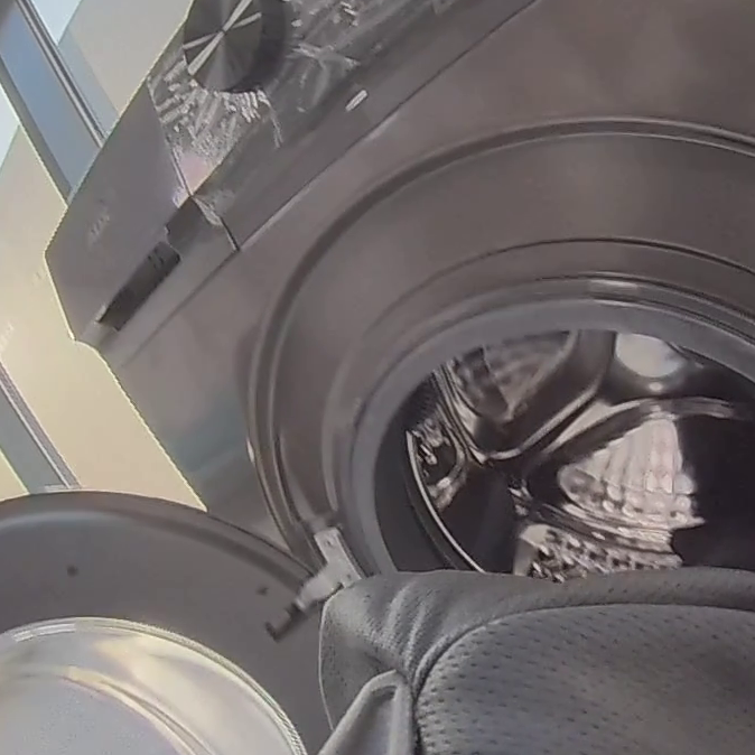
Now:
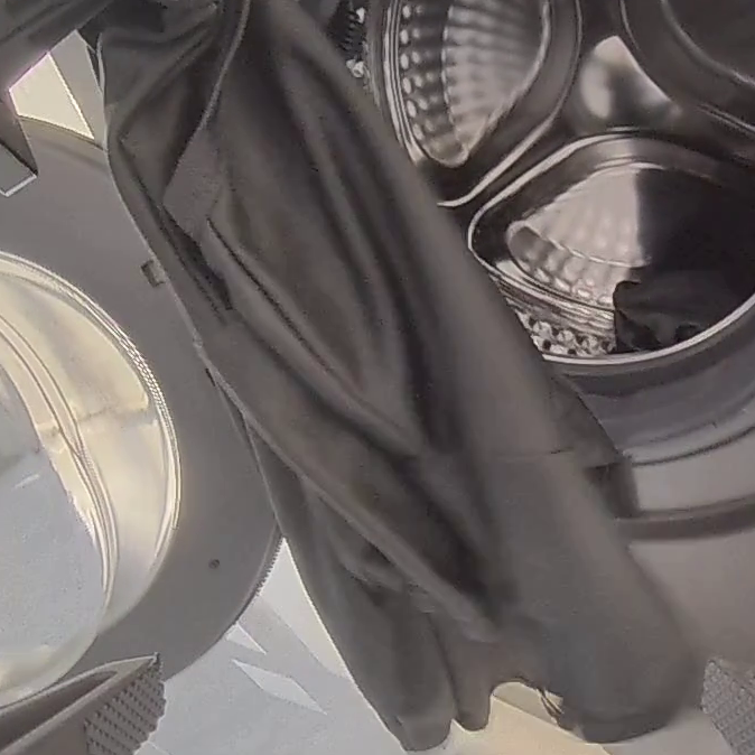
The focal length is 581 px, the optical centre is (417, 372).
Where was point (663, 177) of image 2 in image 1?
[700, 422]
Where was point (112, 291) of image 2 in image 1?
[240, 650]
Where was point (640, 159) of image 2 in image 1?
[677, 411]
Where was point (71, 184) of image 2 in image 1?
[189, 563]
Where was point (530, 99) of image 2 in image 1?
[569, 367]
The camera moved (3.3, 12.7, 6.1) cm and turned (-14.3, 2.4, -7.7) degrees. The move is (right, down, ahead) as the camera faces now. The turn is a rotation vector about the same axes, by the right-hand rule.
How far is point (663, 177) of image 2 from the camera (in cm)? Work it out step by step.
Match in image 1: (700, 422)
Lens distortion: too large to triangulate
Depth: about 49.5 cm
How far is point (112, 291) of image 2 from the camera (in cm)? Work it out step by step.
Match in image 1: (240, 650)
Lens distortion: too large to triangulate
Depth: about 33.4 cm
